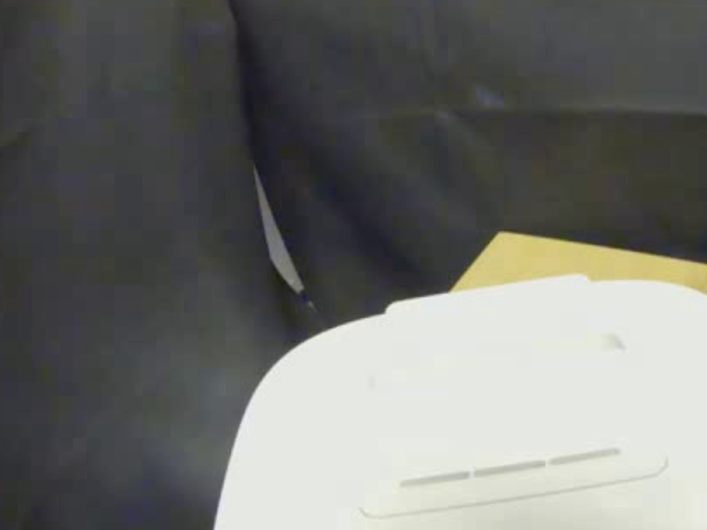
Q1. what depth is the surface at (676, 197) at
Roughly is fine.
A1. Approx. 56 centimetres

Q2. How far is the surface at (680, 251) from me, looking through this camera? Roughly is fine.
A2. Approx. 60 centimetres

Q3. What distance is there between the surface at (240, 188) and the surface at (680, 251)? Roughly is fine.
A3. Approx. 60 centimetres

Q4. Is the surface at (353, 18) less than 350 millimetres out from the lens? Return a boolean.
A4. False

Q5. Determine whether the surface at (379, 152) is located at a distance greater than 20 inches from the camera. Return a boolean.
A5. True

